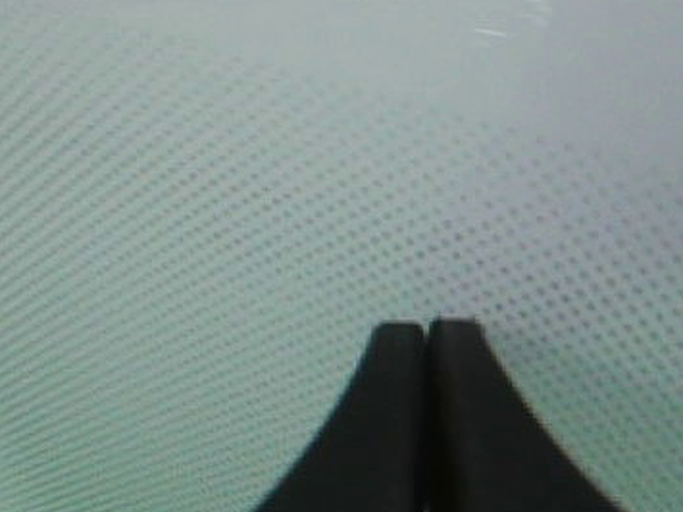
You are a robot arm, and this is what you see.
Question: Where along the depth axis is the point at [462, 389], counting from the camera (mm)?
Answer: About 99 mm

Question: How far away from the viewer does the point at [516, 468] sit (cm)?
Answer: About 8.5 cm

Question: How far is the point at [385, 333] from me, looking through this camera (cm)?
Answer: About 11.5 cm

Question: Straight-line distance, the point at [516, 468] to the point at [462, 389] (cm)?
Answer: About 1.5 cm

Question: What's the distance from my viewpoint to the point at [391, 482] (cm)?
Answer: About 8.4 cm

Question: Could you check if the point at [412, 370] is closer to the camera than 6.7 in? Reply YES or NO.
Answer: YES

